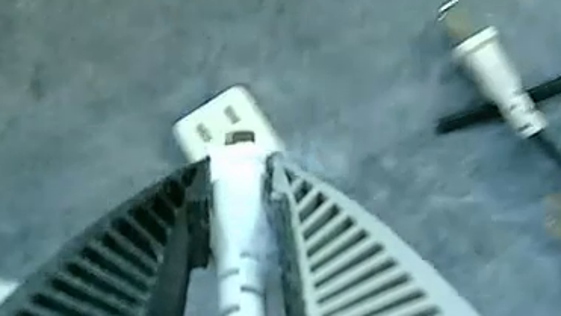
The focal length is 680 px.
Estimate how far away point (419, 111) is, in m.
0.253
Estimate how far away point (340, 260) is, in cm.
9.8
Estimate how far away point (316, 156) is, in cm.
25.5
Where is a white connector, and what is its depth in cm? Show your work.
Pixel: (480, 52)
Endpoints: (451, 1), (526, 136)
Size in the image = sqrt((526 - 451)^2 + (136 - 1)^2) = 154 px
Actual size: about 5.7 cm
Depth = focal length * actual size / size in the image = 680 * 5.7 / 154 = 25.2 cm
